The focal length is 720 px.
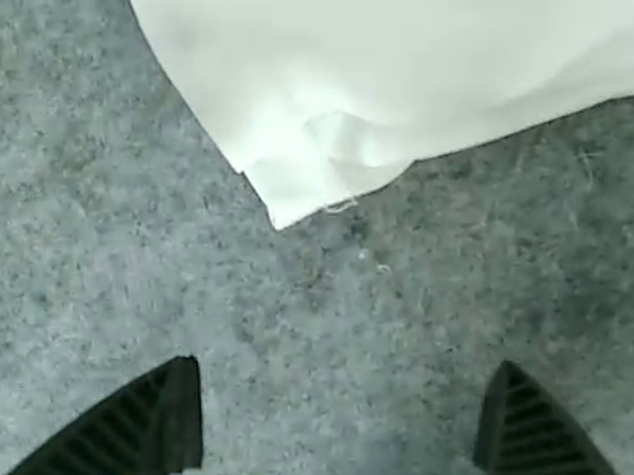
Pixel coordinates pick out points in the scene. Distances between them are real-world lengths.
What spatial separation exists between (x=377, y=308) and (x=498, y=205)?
4.0 cm

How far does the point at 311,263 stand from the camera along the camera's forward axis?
18.8 cm

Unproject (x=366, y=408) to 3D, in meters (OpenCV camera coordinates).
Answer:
(0.014, 0.049, 0.210)

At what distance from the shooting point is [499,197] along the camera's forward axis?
0.613 ft

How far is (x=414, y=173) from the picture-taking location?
0.594 ft

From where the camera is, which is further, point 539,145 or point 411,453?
point 411,453

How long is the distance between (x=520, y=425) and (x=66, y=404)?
0.438 ft

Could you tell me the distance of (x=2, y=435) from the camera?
198 millimetres

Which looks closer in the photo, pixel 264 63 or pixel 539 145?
pixel 264 63

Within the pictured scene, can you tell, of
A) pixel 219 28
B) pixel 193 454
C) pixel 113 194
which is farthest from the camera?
pixel 113 194

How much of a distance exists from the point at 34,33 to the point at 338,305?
10.0 cm

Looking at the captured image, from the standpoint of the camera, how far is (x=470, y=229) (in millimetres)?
190

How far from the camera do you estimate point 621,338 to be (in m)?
0.211

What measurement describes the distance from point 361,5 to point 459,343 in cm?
9.8

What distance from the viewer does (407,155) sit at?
0.535 feet

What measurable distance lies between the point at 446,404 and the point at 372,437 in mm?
23

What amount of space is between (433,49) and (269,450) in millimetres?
123

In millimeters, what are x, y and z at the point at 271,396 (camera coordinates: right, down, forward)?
(-13, 45, 204)

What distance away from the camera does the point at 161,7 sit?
5.85 inches

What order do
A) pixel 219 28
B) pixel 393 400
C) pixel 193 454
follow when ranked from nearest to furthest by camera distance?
pixel 193 454
pixel 219 28
pixel 393 400

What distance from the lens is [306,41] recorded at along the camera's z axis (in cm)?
15.1

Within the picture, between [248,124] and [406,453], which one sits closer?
[248,124]

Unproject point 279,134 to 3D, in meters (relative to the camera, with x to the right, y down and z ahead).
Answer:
(-0.008, -0.022, 0.156)
